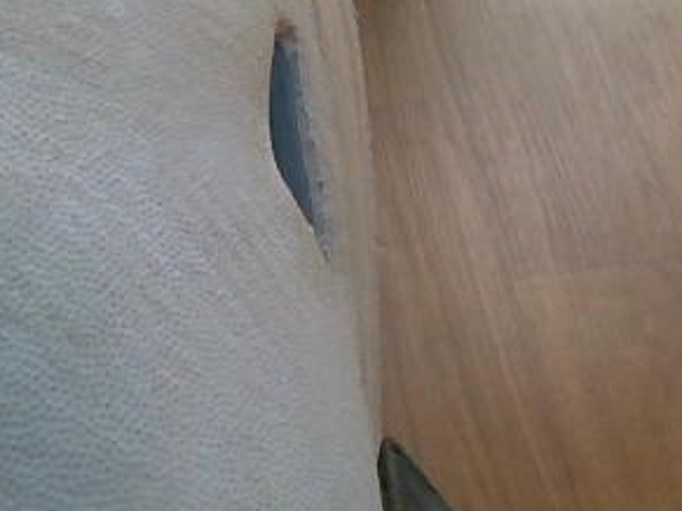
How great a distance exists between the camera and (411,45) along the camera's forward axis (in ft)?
2.148

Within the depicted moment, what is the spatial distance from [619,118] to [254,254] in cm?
59.0

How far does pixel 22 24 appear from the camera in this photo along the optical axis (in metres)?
0.064

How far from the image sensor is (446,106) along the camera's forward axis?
2.069 ft

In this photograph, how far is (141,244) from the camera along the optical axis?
0.064 meters

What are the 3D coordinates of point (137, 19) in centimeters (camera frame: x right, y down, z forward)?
(-1.6, -1.8, 7.1)

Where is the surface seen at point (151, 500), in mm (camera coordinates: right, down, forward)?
(-13, 16, 61)

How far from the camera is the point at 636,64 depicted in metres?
0.647

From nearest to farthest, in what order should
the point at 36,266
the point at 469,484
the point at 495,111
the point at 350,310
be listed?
the point at 36,266 < the point at 350,310 < the point at 469,484 < the point at 495,111

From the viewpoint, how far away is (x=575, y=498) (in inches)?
19.76

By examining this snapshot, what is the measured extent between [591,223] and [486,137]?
8.9cm

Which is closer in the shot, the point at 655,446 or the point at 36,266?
the point at 36,266

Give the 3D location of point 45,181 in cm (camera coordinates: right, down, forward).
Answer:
(-2.0, -0.5, 6.1)

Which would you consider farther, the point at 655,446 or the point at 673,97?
the point at 673,97

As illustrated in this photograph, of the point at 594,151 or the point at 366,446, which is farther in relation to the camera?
the point at 594,151

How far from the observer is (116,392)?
6.0 centimetres

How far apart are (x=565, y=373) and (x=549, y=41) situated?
0.246 metres

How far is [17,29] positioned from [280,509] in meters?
0.039

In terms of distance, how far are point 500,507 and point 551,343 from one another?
0.103 meters

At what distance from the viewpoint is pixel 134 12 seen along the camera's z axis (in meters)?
0.071

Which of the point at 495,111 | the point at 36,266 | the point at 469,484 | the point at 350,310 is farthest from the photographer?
the point at 495,111

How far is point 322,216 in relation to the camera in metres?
0.083

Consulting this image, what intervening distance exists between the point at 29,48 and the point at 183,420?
0.028 m
